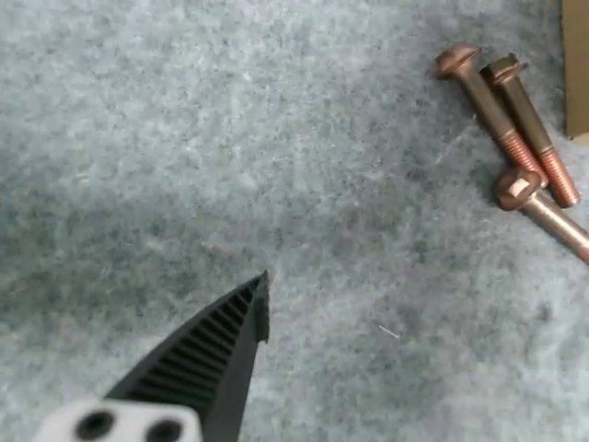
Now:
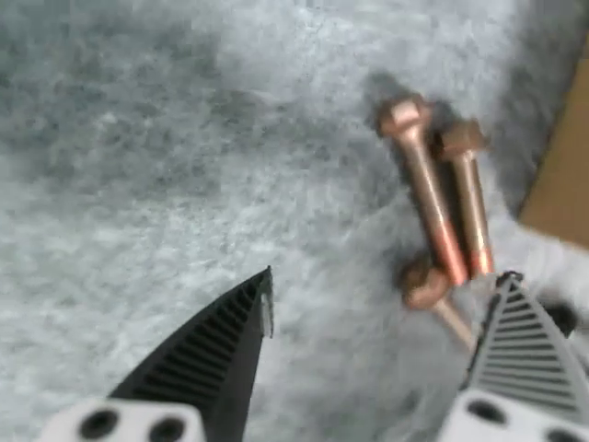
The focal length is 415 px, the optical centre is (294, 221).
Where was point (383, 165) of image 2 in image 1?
[448, 103]
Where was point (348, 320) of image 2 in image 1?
[462, 236]
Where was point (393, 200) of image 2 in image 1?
[465, 128]
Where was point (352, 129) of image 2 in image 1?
[416, 79]
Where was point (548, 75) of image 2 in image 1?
[541, 29]
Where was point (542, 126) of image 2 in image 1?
[552, 63]
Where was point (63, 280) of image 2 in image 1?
[217, 225]
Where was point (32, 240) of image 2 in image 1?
[187, 193]
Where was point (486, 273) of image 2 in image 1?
[561, 172]
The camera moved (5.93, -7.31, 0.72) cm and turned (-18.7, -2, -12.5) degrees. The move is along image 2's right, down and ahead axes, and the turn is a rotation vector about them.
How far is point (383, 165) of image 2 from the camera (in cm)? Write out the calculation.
In image 1: (448, 103)
Lens distortion: small
Without the rotation = (448, 103) rotated by (18.7, 2, 12.5) degrees = (532, -20)
Shift in y = -20 − 165 = -185 px
Pixels from centre = -20 − 221 = -241 px
Depth = (focal length × move down − pixels from centre × move ahead) / shift = (415 × (-7.31) − (-241) × 0.72) / (-185) = (-3033.65 − (-173.52)) / (-185) = -2860.13 / (-185) = 15.5 cm
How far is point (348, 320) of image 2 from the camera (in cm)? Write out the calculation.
In image 1: (462, 236)
Lens distortion: small
Without the rotation = (462, 236) rotated by (18.7, 2, 12.5) degrees = (492, 138)
Shift in y = 138 − 320 = -182 px
Pixels from centre = 138 − 221 = -83 px
Depth = (focal length × move down − pixels from centre × move ahead) / shift = (415 × (-7.31) − (-83) × 0.72) / (-182) = (-3033.65 − (-59.76)) / (-182) = -2973.89 / (-182) = 16.3 cm
